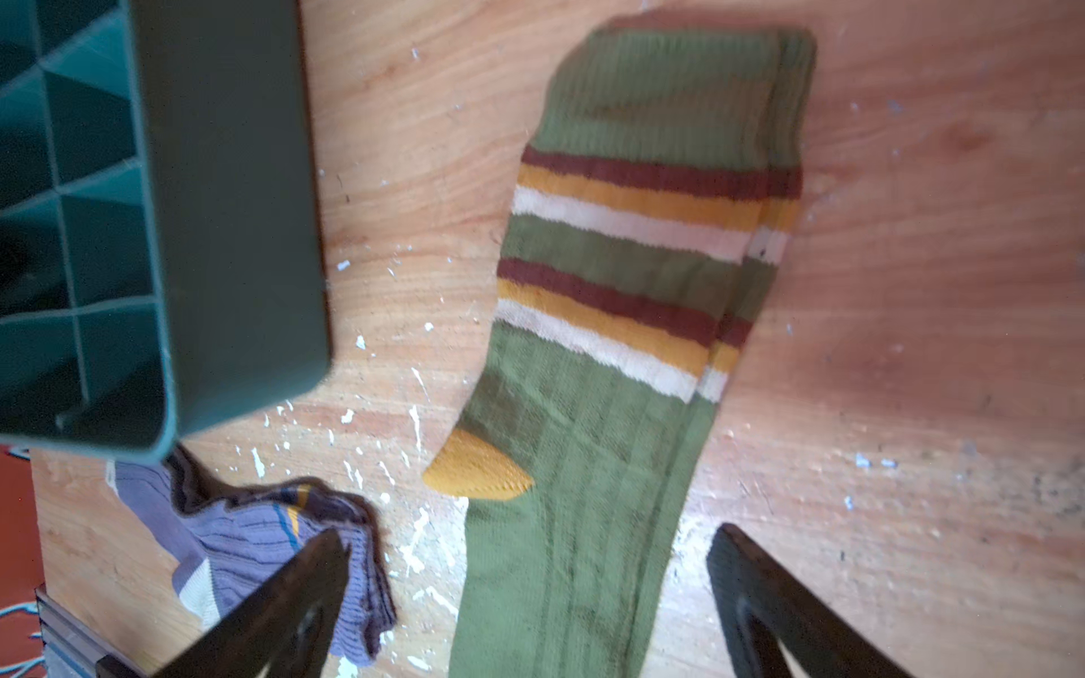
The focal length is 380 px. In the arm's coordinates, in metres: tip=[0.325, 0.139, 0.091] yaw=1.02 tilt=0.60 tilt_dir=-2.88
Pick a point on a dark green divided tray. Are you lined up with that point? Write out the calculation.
Dark green divided tray: pixel (164, 316)
Spot straight below the gripper: (597, 452)
Error right in the image ≈ -0.153 m
Error up in the image ≈ 0.052 m
Image right, in the arm's axes = (cos(yaw), sin(yaw)) = (cos(1.02), sin(1.02)) = (0.523, 0.852)
Image up, in the arm's axes = (-sin(yaw), cos(yaw)) = (-0.852, 0.523)
Move = error right × image right + error up × image up = -0.153 × (0.523, 0.852) + 0.052 × (-0.852, 0.523) = (-0.124, -0.103) m
Target = tip + move = (0.325, 0.139) + (-0.124, -0.103) = (0.201, 0.036) m
Length of the move = √((-0.124)² + (-0.103)²) = 0.161 m
Lined up (within 0.02 m)? 0.161 ≥ 0.02, so no
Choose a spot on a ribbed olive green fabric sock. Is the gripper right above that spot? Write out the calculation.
Ribbed olive green fabric sock: pixel (661, 175)
Spot straight below the gripper: (597, 452)
Error right in the image ≈ 0.023 m
Error up in the image ≈ 0.098 m
Image right, in the arm's axes = (cos(yaw), sin(yaw)) = (cos(1.02), sin(1.02)) = (0.523, 0.852)
Image up, in the arm's axes = (-sin(yaw), cos(yaw)) = (-0.852, 0.523)
Move = error right × image right + error up × image up = 0.023 × (0.523, 0.852) + 0.098 × (-0.852, 0.523) = (-0.071, 0.071) m
Target = tip + move = (0.325, 0.139) + (-0.071, 0.071) = (0.254, 0.210) m
Length of the move = √((-0.071)² + 0.071²) = 0.100 m
Lined up (within 0.02 m)? 0.100 ≥ 0.02, so no
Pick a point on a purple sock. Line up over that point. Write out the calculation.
Purple sock: pixel (231, 533)
Spot straight below the gripper: (597, 452)
Error right in the image ≈ -0.261 m
Error up in the image ≈ -0.095 m
Image right, in the arm's axes = (cos(yaw), sin(yaw)) = (cos(1.02), sin(1.02)) = (0.523, 0.852)
Image up, in the arm's axes = (-sin(yaw), cos(yaw)) = (-0.852, 0.523)
Move = error right × image right + error up × image up = -0.261 × (0.523, 0.852) + (-0.095) × (-0.852, 0.523) = (-0.056, -0.272) m
Target = tip + move = (0.325, 0.139) + (-0.056, -0.272) = (0.269, -0.133) m
Length of the move = √((-0.056)² + (-0.272)²) = 0.278 m
Lined up already (within 0.02 m)? 0.278 ≥ 0.02, so no
